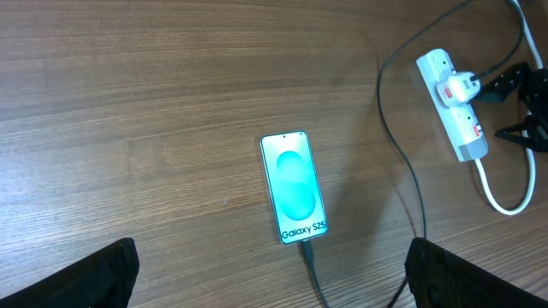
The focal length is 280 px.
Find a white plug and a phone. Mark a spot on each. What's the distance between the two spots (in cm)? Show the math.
White plug: pixel (457, 88), depth ≈ 44.9 cm
Phone: pixel (294, 185), depth ≈ 37.8 cm
Gap across the image ≈ 31.1 cm
Depth gap = 44.9 - 37.8 = 7.1 cm
Total distance = sqrt(gap across the image^2 + depth gap^2) = sqrt(31.1^2 + 7.1^2) = 31.9 cm
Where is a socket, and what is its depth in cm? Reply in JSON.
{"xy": [457, 115], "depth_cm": 48.0}
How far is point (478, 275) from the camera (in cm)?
6.7
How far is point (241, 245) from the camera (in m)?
0.348
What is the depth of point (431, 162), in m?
0.473
